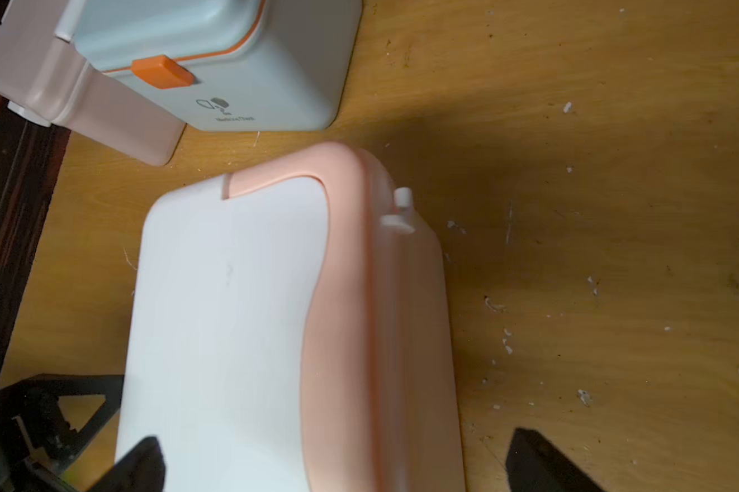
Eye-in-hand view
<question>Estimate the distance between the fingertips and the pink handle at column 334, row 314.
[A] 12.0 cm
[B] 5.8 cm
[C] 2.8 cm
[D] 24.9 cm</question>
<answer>B</answer>
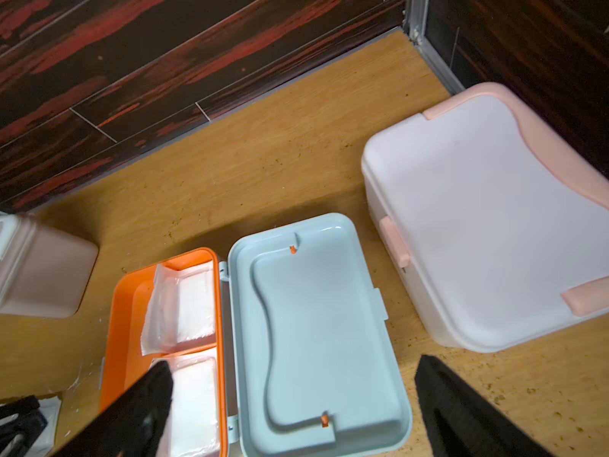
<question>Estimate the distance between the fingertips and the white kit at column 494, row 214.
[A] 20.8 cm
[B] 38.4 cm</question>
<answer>A</answer>
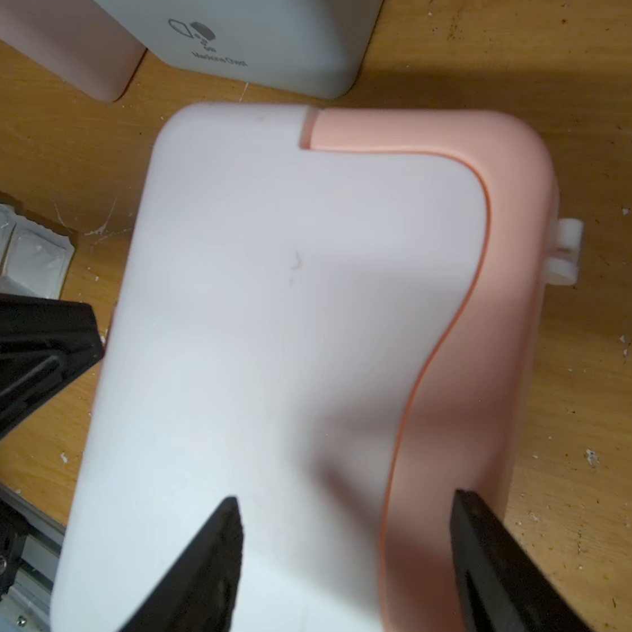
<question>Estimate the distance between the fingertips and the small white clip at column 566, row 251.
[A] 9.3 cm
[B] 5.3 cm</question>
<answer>A</answer>
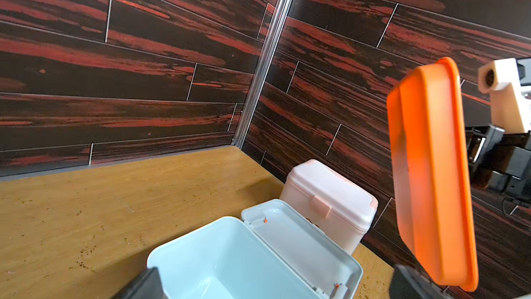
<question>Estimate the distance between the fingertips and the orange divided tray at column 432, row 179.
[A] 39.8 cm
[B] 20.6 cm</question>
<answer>B</answer>
